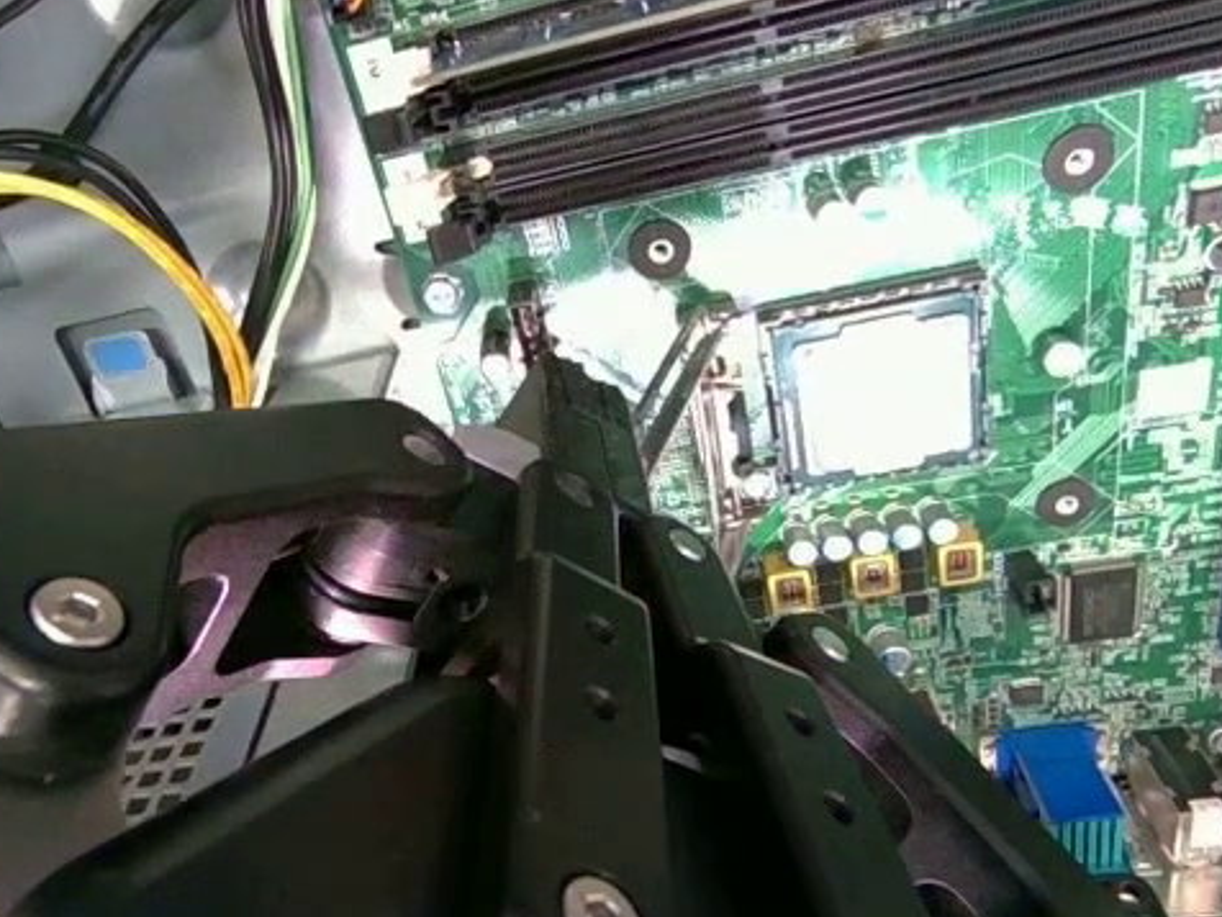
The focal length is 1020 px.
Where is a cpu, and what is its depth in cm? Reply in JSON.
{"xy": [884, 386], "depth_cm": 19.9}
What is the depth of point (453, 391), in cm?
21.5
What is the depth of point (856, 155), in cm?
18.2
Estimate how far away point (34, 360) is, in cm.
23.0
